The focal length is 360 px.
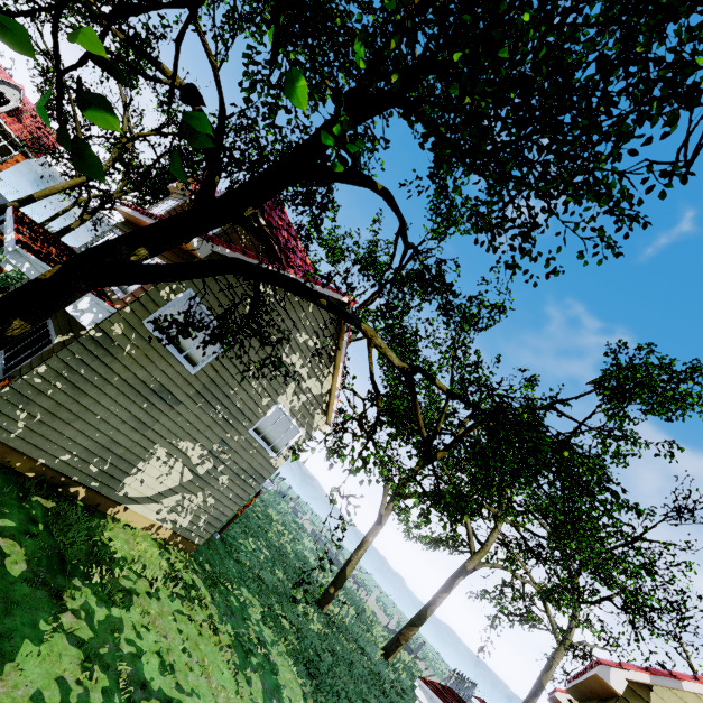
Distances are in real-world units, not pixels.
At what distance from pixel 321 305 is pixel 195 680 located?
856 cm

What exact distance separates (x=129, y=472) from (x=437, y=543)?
30.0 meters

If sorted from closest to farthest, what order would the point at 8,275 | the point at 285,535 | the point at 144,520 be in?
the point at 144,520 < the point at 8,275 < the point at 285,535

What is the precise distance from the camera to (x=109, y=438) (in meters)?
9.08

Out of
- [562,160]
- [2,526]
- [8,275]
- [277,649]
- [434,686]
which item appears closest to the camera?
[562,160]

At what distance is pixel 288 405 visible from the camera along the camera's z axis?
12689mm

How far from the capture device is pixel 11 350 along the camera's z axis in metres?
8.77

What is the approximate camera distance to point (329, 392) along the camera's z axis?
13818mm

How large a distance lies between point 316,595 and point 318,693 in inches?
452

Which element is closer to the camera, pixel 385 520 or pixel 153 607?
pixel 153 607

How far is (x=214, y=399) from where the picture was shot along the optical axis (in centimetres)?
1067

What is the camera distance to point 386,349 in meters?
5.58

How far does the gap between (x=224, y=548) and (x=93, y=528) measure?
26.5ft

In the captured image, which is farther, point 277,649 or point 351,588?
point 351,588

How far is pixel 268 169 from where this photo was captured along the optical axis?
4761mm

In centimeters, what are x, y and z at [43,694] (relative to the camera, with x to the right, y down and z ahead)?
(-422, 469, 486)

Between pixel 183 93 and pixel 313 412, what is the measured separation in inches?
495

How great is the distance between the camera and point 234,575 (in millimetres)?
14117

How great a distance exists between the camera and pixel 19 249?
6732mm

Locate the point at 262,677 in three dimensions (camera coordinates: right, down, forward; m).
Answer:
(-2.48, 9.10, 9.97)

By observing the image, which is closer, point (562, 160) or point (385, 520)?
point (562, 160)

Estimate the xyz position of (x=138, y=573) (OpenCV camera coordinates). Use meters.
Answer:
(-5.30, 5.52, 8.86)

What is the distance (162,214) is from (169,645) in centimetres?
1272
